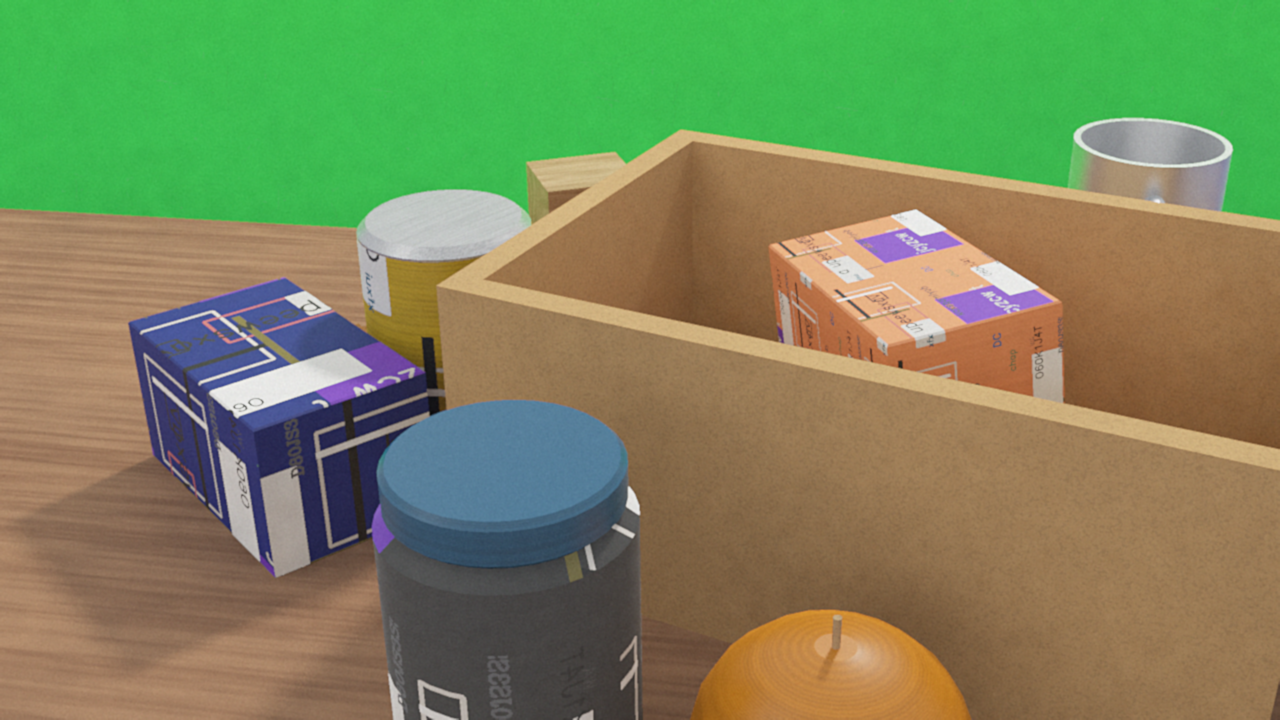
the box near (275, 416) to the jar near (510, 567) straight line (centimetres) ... 19.8
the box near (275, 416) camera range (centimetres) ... 55.6
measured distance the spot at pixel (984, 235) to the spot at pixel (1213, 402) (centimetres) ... 11.7
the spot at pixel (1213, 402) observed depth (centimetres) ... 61.1
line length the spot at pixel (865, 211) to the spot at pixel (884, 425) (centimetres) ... 20.2
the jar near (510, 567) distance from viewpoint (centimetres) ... 39.1
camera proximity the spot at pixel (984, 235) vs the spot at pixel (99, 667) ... spot at pixel (99, 667)
